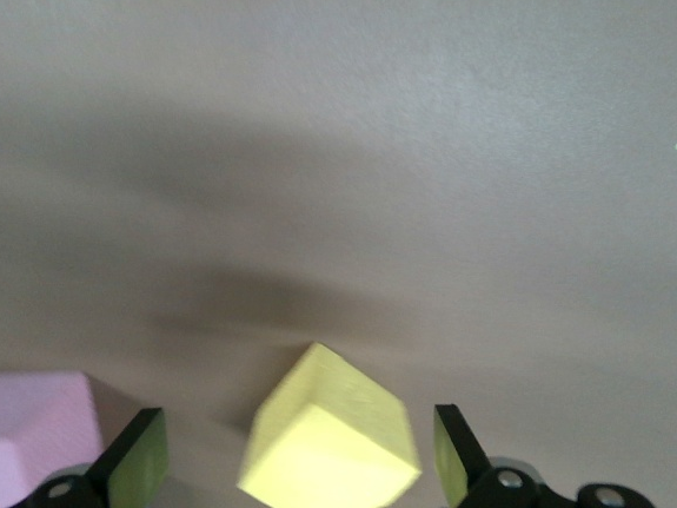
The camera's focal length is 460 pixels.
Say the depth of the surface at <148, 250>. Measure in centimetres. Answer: About 24.0 cm.
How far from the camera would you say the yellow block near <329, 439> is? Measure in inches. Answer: Estimated at 8.1 in.
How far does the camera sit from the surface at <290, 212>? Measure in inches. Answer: 9.3 in or so.
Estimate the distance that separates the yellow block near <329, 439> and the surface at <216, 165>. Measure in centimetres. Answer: 14.2 cm or so.
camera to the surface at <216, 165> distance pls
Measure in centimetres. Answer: 22.8 cm, roughly.
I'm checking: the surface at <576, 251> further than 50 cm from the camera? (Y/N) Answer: N
